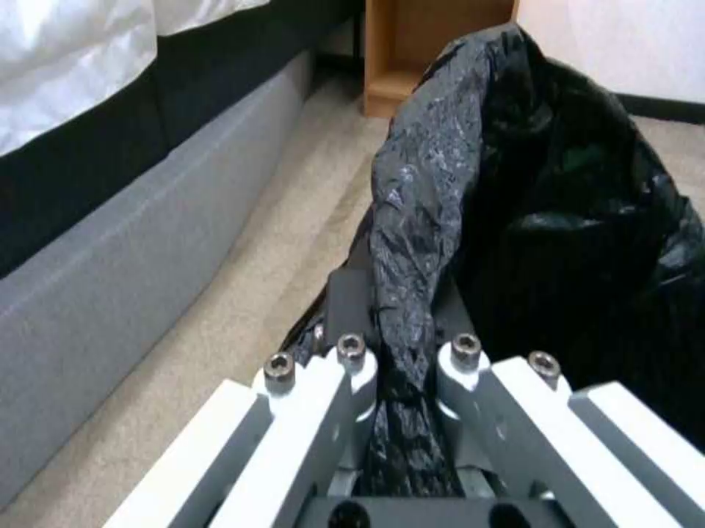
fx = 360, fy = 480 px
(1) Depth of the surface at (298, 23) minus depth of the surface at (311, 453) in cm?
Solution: It's 75.7 centimetres deeper.
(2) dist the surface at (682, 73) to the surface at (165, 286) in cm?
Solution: It's about 143.8 centimetres.
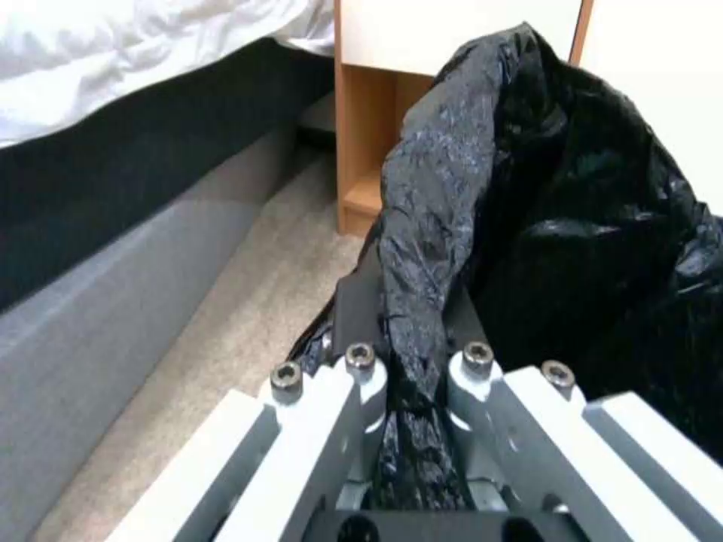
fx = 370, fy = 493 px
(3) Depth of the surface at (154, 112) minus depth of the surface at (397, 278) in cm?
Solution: It's 33.8 centimetres deeper.
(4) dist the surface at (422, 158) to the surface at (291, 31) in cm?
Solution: It's about 56.0 centimetres.
